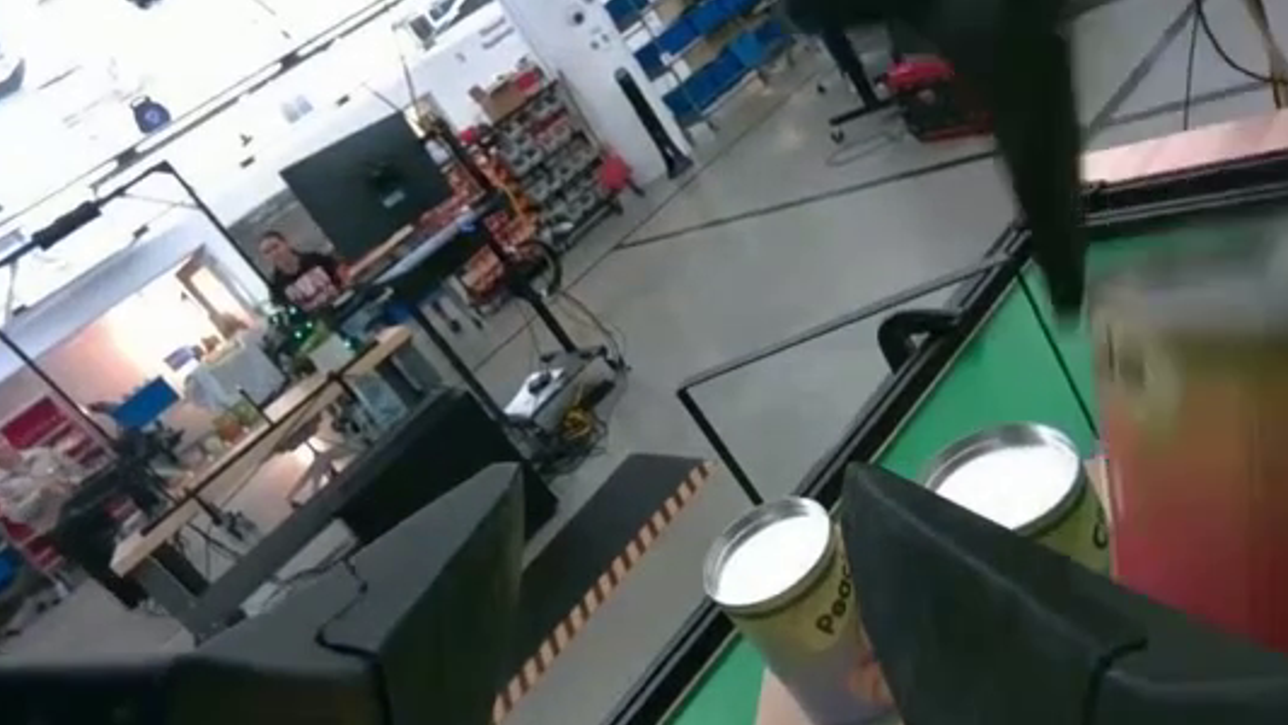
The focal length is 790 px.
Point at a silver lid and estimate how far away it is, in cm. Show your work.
Location: (764, 559)
Endpoints: (709, 596), (824, 512)
Apparent size = √((824 - 709)² + (596 - 512)²) = 142 px
Physical size ≈ 6.7 cm
Distance = focal length × physical size / apparent size = 790 × 6.7 / 142 = 37.3 cm
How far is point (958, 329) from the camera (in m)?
0.669
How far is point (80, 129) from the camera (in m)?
3.726
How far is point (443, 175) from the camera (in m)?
3.154
